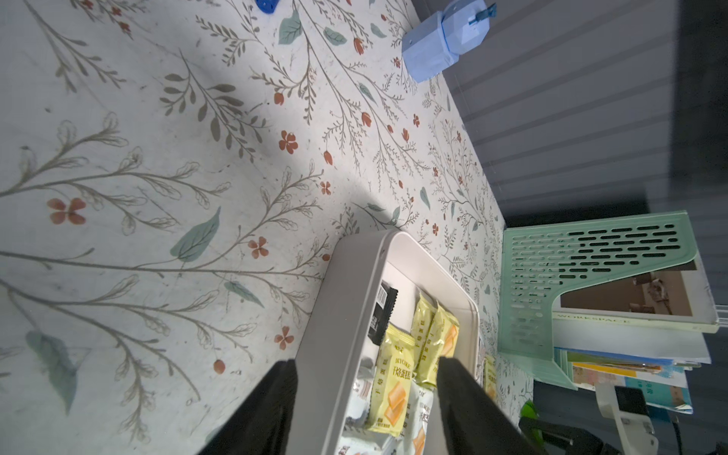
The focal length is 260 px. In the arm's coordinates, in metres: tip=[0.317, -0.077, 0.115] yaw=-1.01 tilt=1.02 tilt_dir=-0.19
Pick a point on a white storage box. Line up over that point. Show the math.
White storage box: at (372, 256)
Where the gripper would land: (246, 336)
Error right in the image ≈ 0.065 m
Error up in the image ≈ 0.048 m
Image right, in the arm's axes = (cos(yaw), sin(yaw)) = (cos(-1.01), sin(-1.01)) = (0.532, -0.847)
Image up, in the arm's axes = (-sin(yaw), cos(yaw)) = (0.847, 0.532)
Move = error right × image right + error up × image up = 0.065 × (0.532, -0.847) + 0.048 × (0.847, 0.532) = (0.075, -0.030) m
New position = tip + move = (0.317, -0.077) + (0.075, -0.030) = (0.392, -0.107) m
Length of the move = √(0.075² + (-0.030)²) = 0.081 m
Lined up already (within 0.02 m)? 0.081 ≥ 0.02, so no
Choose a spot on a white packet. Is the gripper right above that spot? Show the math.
White packet: at (423, 406)
Where the gripper would land: (246, 336)
Error right in the image ≈ 0.179 m
Error up in the image ≈ -0.086 m
Image right, in the arm's axes = (cos(yaw), sin(yaw)) = (cos(-1.01), sin(-1.01)) = (0.532, -0.847)
Image up, in the arm's axes = (-sin(yaw), cos(yaw)) = (0.847, 0.532)
Move = error right × image right + error up × image up = 0.179 × (0.532, -0.847) + (-0.086) × (0.847, 0.532) = (0.022, -0.197) m
New position = tip + move = (0.317, -0.077) + (0.022, -0.197) = (0.339, -0.274) m
Length of the move = √(0.022² + (-0.197)²) = 0.198 m
Lined up (within 0.02 m)? 0.198 ≥ 0.02, so no
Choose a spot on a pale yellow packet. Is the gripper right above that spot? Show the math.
Pale yellow packet: at (441, 342)
Where the gripper would land: (246, 336)
Error right in the image ≈ 0.187 m
Error up in the image ≈ -0.026 m
Image right, in the arm's axes = (cos(yaw), sin(yaw)) = (cos(-1.01), sin(-1.01)) = (0.532, -0.847)
Image up, in the arm's axes = (-sin(yaw), cos(yaw)) = (0.847, 0.532)
Move = error right × image right + error up × image up = 0.187 × (0.532, -0.847) + (-0.026) × (0.847, 0.532) = (0.077, -0.172) m
New position = tip + move = (0.317, -0.077) + (0.077, -0.172) = (0.394, -0.249) m
Length of the move = √(0.077² + (-0.172)²) = 0.188 m
Lined up (within 0.02 m)? 0.188 ≥ 0.02, so no
